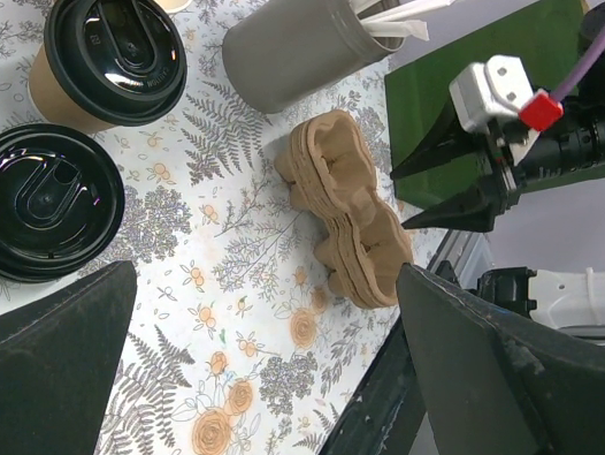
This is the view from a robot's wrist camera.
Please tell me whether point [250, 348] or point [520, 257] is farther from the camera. Point [520, 257].
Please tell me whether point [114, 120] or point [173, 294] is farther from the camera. Point [173, 294].
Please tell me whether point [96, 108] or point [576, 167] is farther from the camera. Point [576, 167].
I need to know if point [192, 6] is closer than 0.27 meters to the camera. No.
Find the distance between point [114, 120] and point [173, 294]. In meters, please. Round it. 0.16 meters.
